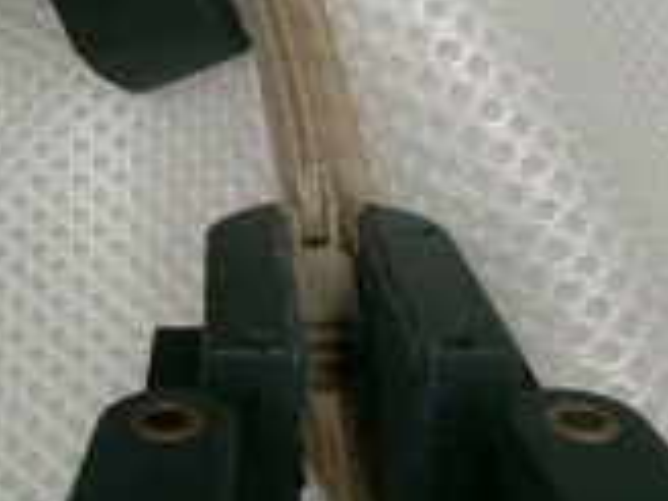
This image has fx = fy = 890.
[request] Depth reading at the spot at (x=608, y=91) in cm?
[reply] Depth: 18 cm.
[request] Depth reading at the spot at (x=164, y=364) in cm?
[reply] Depth: 8 cm.
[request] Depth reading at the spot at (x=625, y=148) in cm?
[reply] Depth: 17 cm.
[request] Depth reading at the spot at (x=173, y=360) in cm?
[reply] Depth: 8 cm.
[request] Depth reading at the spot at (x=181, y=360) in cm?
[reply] Depth: 8 cm.
